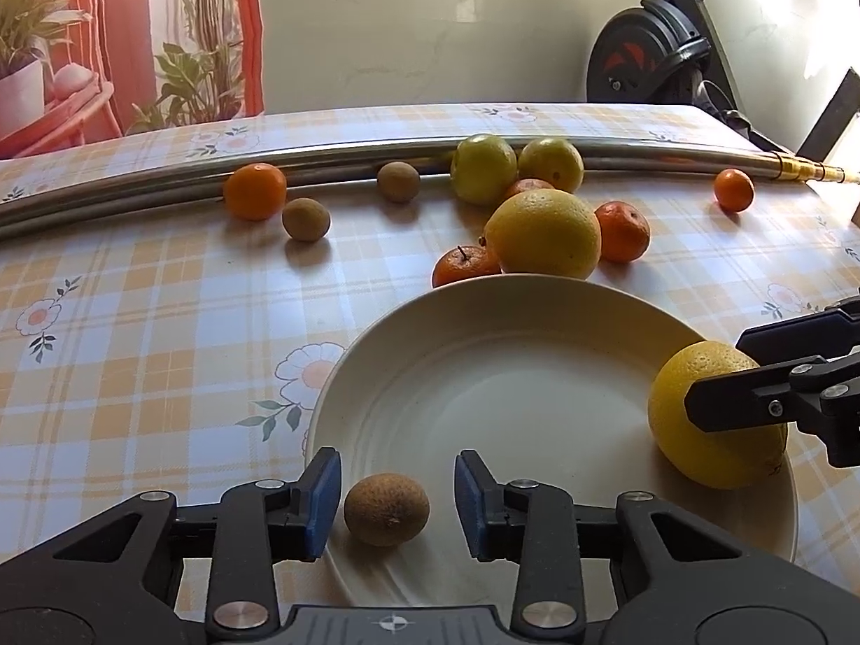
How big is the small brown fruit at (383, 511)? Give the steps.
Physical size ~ 2.8 cm
Endpoints: (347, 529), (424, 491)
Apparent size = sqrt((424 - 347)**2 + (529 - 491)**2) = 86 px
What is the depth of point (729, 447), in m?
0.159
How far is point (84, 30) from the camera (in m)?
0.587
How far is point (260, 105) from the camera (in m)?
1.183
